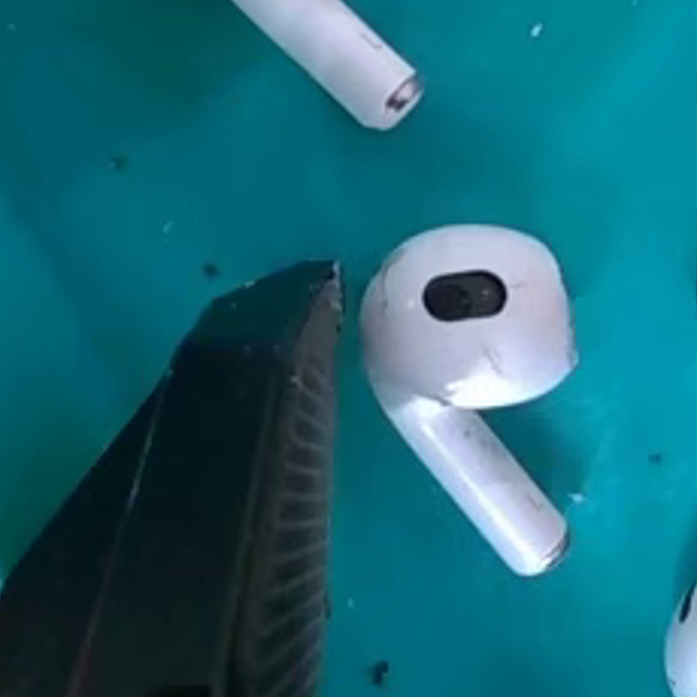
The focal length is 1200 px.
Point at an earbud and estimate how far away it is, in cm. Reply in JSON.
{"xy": [462, 337], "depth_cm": 10.0}
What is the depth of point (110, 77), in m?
0.106
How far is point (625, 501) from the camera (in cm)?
11.9
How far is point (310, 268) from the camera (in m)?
0.100
